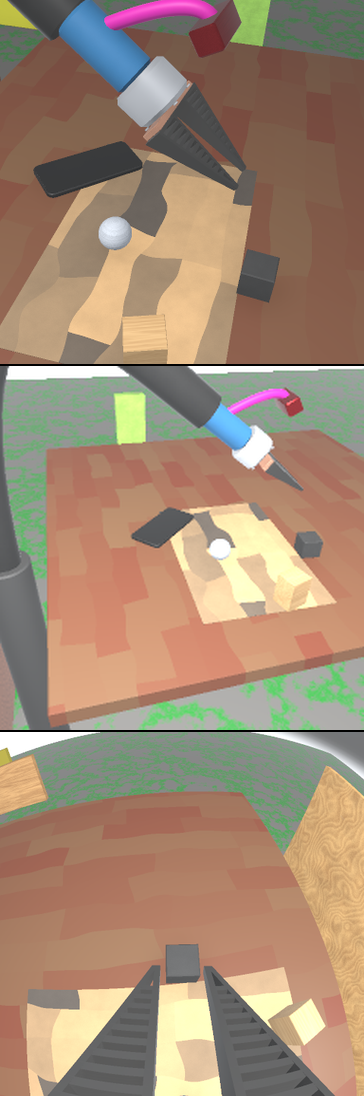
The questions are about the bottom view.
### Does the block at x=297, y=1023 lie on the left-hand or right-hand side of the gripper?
right

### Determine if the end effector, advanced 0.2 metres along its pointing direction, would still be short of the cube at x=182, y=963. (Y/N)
N

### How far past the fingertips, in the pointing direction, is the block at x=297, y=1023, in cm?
1.9 centimetres

